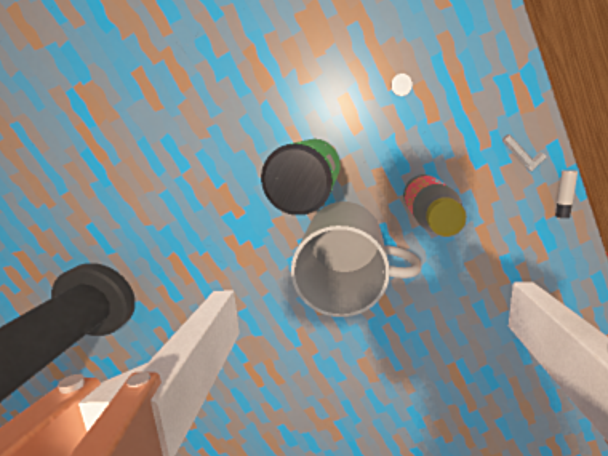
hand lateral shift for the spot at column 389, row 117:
3.6 cm to the right
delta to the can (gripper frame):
4.3 cm to the left, 3.3 cm up, 14.1 cm forward
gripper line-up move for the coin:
4.8 cm to the right, 10.9 cm up
